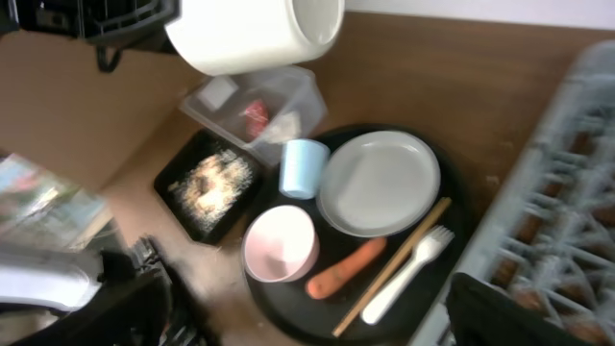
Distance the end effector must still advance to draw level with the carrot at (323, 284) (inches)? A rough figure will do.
10 inches ahead.

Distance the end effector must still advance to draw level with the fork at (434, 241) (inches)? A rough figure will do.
10 inches ahead.

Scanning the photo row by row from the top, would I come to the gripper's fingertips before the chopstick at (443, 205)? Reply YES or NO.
NO.

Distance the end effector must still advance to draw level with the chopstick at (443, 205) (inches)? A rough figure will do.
12 inches ahead.

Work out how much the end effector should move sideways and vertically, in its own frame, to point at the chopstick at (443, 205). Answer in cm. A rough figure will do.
The gripper should go 19 centimeters right and 15 centimeters down.

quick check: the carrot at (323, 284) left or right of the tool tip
I'm going with right.

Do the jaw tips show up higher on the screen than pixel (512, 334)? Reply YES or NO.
YES.

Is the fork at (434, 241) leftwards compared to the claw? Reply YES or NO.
NO

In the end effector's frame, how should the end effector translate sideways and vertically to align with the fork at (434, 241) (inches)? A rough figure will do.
The sideways and vertical offset from the gripper's axis to the fork at (434, 241) is 7 inches right and 7 inches down.

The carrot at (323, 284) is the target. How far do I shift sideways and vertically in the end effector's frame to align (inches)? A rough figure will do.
To line the gripper up with the carrot at (323, 284) in its own frame, it should move 1 inch right and 10 inches down.

